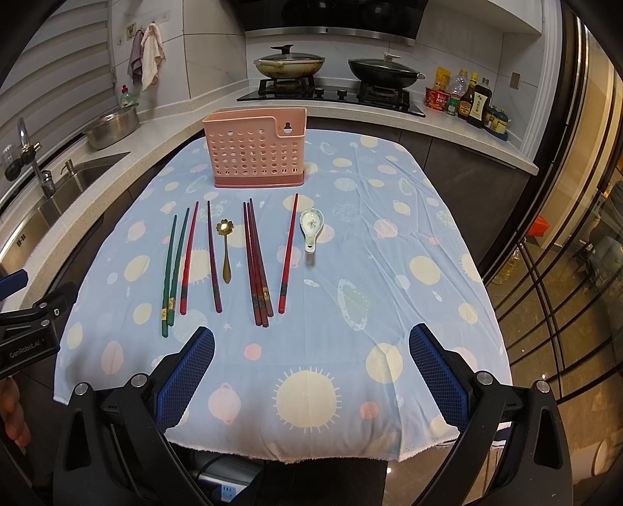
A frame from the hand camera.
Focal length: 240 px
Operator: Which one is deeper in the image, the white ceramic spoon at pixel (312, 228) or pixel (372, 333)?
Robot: the white ceramic spoon at pixel (312, 228)
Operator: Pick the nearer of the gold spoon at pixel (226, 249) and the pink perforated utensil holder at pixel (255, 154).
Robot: the gold spoon
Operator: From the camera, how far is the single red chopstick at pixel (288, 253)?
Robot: 33.8 cm
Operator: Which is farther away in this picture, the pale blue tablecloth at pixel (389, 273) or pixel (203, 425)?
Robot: the pale blue tablecloth at pixel (389, 273)
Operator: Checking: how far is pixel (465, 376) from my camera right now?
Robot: 6.7 cm
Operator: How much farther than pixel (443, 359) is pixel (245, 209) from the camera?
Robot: 32.2 cm
